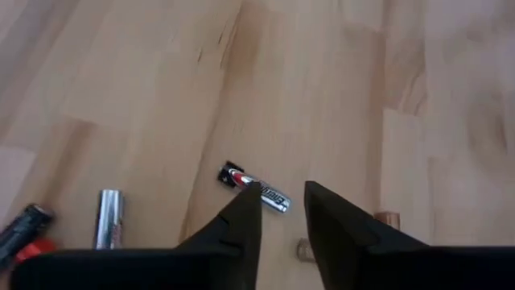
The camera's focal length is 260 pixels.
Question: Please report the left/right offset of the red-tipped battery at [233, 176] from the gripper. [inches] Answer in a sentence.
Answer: In the left-right direction, the red-tipped battery at [233, 176] is displaced from the claw by 1.0 in left.

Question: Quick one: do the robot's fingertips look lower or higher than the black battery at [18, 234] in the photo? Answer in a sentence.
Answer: In the photo, the robot's fingertips appear higher than the black battery at [18, 234].

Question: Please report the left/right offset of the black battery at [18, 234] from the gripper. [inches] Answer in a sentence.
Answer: In the left-right direction, the black battery at [18, 234] is displaced from the claw by 5.2 in left.

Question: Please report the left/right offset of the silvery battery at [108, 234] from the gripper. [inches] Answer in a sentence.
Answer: In the left-right direction, the silvery battery at [108, 234] is displaced from the claw by 3.6 in left.

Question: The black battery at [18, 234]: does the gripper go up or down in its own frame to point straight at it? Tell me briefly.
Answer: You'd move down.

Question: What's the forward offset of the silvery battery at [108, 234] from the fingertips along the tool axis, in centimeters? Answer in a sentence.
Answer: The axial distance from the jaws to the silvery battery at [108, 234] is 1.8 cm.

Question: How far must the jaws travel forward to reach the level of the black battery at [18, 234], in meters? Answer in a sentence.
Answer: For the fingertips to be even with the black battery at [18, 234], the arm must advance 0.011 m.

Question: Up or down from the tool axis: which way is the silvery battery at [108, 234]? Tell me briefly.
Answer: Move down.

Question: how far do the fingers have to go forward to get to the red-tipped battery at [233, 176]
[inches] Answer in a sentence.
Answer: The red-tipped battery at [233, 176] lies ahead of the gripper tips, along the gripper axis, by 2.1 in.

